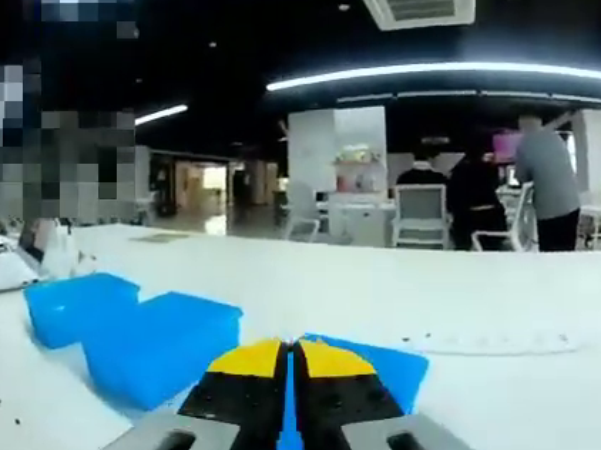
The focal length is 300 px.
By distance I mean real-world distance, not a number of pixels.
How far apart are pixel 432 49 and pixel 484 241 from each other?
88.14 inches

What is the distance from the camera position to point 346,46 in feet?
9.33

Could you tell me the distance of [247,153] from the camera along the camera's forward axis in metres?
4.49

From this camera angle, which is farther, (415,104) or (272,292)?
(415,104)

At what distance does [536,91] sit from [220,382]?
509.1cm

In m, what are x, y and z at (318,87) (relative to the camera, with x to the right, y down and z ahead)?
(0.292, -2.142, 4.348)

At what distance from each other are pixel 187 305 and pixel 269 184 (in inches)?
165.75

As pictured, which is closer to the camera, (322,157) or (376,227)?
(376,227)

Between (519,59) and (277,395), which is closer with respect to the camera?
(277,395)

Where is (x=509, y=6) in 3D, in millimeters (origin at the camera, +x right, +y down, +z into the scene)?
(1861, -1834, 1598)

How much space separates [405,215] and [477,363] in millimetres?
2305

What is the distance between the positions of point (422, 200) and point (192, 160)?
3.56 m

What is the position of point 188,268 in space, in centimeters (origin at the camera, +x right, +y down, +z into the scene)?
(-27.2, 11.0, 69.6)

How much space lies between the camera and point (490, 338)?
31.7 centimetres

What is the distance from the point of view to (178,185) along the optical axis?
14.784 feet

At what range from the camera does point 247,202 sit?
4524mm

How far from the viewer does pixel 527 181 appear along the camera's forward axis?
1692 mm

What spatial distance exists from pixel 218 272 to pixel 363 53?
3227mm

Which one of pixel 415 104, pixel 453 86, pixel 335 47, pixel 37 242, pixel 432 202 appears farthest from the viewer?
pixel 415 104

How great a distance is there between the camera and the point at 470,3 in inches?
63.02

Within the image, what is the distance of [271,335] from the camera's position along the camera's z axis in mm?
381

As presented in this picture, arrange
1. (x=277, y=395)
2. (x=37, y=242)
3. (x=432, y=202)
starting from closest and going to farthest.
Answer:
(x=277, y=395) < (x=37, y=242) < (x=432, y=202)

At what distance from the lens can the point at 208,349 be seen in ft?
0.92
